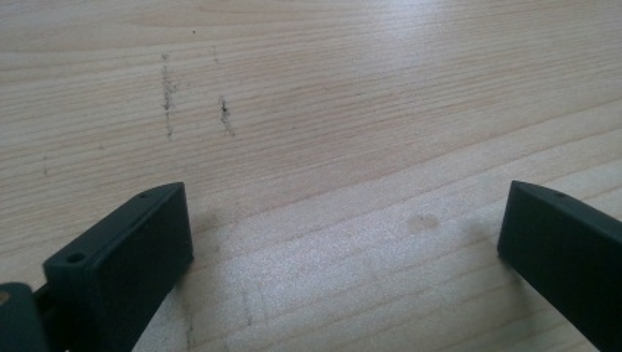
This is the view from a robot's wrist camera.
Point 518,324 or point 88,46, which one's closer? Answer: Point 518,324.
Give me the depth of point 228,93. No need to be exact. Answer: ~0.13 m.
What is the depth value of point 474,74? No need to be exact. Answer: ~0.13 m.
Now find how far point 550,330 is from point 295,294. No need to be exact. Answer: ~0.07 m.
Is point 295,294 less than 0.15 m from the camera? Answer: Yes.
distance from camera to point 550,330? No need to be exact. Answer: ~0.09 m.
